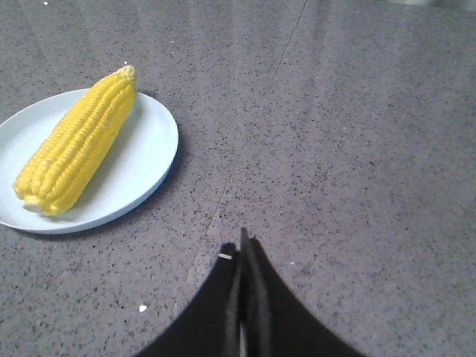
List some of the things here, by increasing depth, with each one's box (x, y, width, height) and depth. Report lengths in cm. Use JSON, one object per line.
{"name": "yellow corn cob", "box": [14, 65, 122, 150], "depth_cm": 28.6}
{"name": "white plate", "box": [0, 89, 178, 145], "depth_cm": 36.0}

